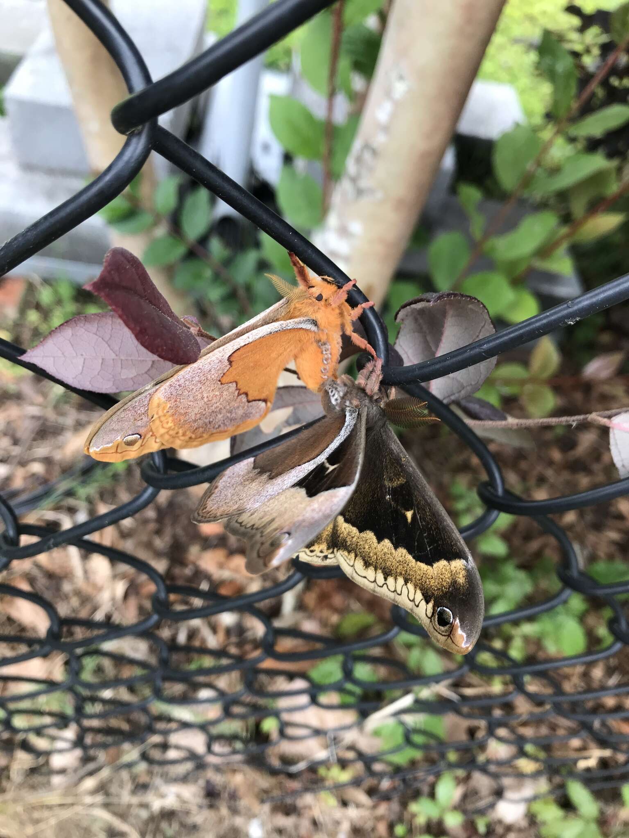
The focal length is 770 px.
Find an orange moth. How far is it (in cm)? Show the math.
Location: (236, 374)
Edge pixels: (97, 459), (372, 303)
Size in pixels = sqrt((372 - 97)^2 + (459 - 303)^2) = 316 px
Actual size ≈ 5.3 cm
Depth = focal length * actual size / size in pixels = 770 * 5.3 / 316 = 12.9 cm
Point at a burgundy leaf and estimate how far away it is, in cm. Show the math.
Location: (97, 355)
Edge pixels: (28, 350), (171, 367)
Size in pixels = sqrt((171 - 28)^2 + (367 - 350)^2) = 144 px
Actual size ≈ 2.4 cm
Depth = focal length * actual size / size in pixels = 770 * 2.4 / 144 = 12.8 cm
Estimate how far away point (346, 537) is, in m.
0.15
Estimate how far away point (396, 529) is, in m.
0.15
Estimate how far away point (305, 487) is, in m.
0.14
